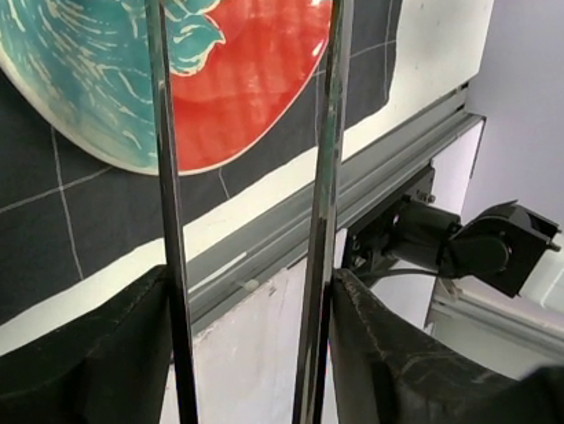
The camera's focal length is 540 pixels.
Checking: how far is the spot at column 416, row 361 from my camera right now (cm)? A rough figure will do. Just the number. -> 8
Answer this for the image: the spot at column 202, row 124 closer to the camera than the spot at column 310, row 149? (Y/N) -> Y
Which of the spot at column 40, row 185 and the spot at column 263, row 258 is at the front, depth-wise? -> spot at column 40, row 185
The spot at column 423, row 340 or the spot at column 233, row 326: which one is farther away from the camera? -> spot at column 233, row 326
